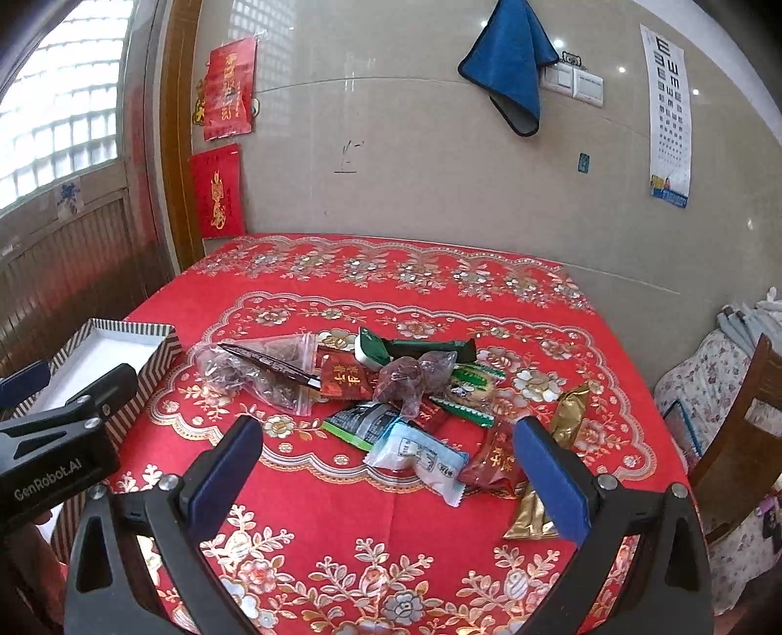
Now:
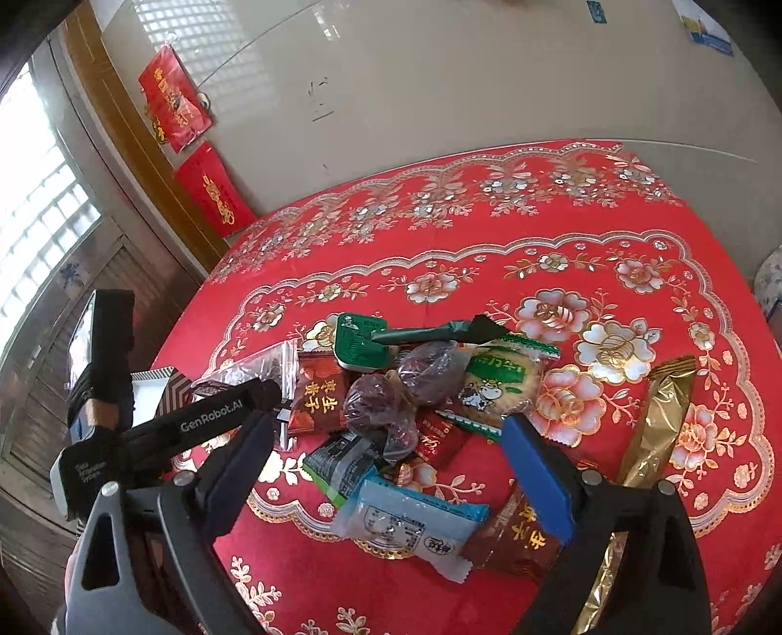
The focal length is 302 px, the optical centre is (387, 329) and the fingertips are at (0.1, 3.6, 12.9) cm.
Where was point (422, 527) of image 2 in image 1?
[436, 456]
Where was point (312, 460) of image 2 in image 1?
[336, 419]
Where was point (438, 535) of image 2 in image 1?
[445, 463]
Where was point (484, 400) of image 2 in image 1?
[464, 391]
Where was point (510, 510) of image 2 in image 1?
[488, 450]
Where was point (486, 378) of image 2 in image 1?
[464, 380]
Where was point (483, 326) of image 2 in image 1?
[468, 349]
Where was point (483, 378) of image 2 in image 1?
[462, 380]
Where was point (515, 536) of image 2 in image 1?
[493, 463]
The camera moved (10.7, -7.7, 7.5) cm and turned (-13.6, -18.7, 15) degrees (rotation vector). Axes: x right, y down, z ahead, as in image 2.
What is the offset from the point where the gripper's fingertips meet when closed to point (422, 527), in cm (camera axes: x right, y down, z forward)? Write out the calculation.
In image 1: (436, 456)
Lens distortion: too large to triangulate
Depth by eye: about 13.1 cm
Right of the camera: about 1.8 cm
Down from the camera: about 10.2 cm
Offset = (right, down, depth) - fingertips = (1.8, 10.2, 13.1) - (0.1, 3.6, 12.9) = (1.7, 6.6, 0.2) cm
Would the fingertips close on that exact spot? no
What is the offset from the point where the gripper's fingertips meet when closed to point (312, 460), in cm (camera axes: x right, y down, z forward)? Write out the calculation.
In image 1: (336, 419)
Lens distortion: small
Without the rotation = (336, 419) rotated by (13.6, 18.7, -15) degrees = (450, 342)
Parallax in x = 450 - 312 = 138 px
Pixels from centre = 450 - 387 = 63 px
Depth = (focal length * move right - pixels from centre * move ahead) / parallax = (302 * 10.7 - 63 * 7.5) / 138 = (3231.4 - 472.5) / 138 = 2758.9 / 138 = 20.0 cm
Right of the camera: about -5.5 cm
Down from the camera: about 9.5 cm
Offset = (right, down, depth) - fingertips = (-5.5, 9.5, 20.0) - (0.1, 3.6, 12.9) = (-5.6, 5.9, 7.1) cm
Would the fingertips close on that exact spot? no
